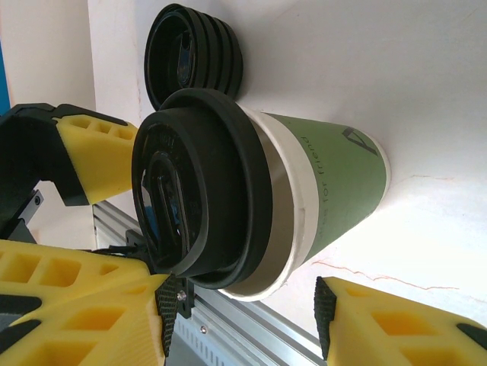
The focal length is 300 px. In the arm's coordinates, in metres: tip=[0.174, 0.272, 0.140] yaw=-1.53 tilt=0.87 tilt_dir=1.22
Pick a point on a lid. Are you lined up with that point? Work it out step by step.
Lid: pixel (192, 47)
Going straight down, the gripper lands at: (278, 274)
Offset right in the picture ≈ -0.141 m
Offset up in the picture ≈ 0.111 m
Picture right, in the arm's axes = (cos(yaw), sin(yaw)) = (cos(-1.53), sin(-1.53)) = (0.041, -0.999)
Picture up, in the arm's axes = (-sin(yaw), cos(yaw)) = (0.999, 0.041)
Move = offset right · picture right + offset up · picture up = -0.141 · (0.041, -0.999) + 0.111 · (0.999, 0.041) = (0.105, 0.145) m
Goal = tip + move = (0.174, 0.272) + (0.105, 0.145) = (0.279, 0.417) m
Length of the move = √(0.105² + 0.145²) = 0.179 m
Lined up (within 0.02 m)? 0.179 ≥ 0.02, so no
